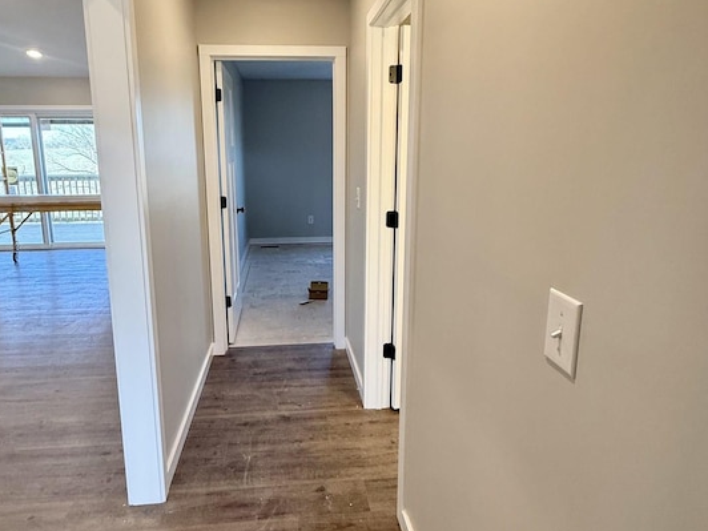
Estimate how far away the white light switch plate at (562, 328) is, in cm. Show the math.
Opposite edges: (566, 294), (558, 371)
Real size ≈ 12.5 cm
Size in the image = √((566 - 558)² + (371 - 294)²) = 77 px
Focal length ≈ 440 px
Depth = focal length × real size / size in the image = 440 × 12.5 / 77 = 71.4 cm
